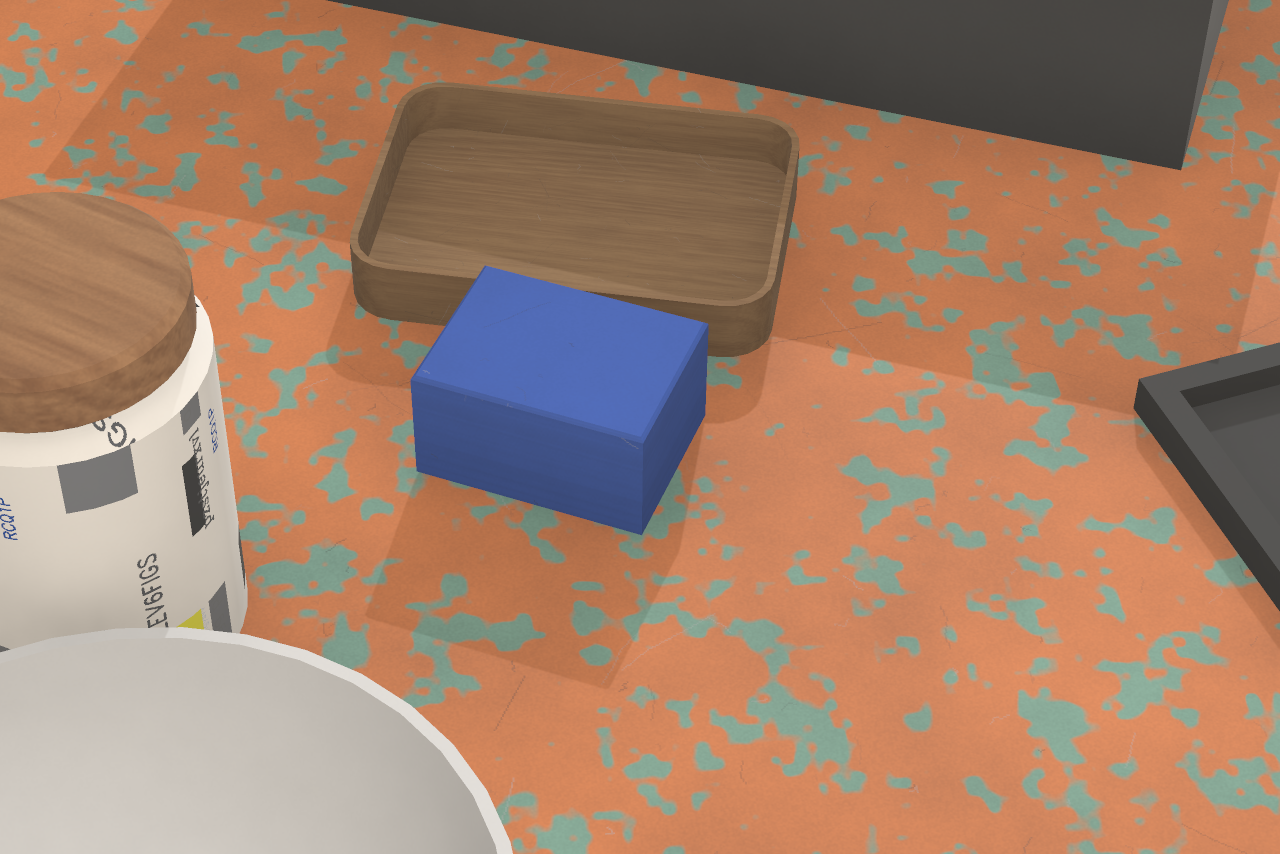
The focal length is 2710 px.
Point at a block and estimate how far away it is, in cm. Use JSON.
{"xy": [560, 398], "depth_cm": 63.9}
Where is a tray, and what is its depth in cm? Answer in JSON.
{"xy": [579, 206], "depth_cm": 73.7}
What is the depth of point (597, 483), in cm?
64.5
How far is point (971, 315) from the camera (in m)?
0.71
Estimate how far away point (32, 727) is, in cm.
56.9
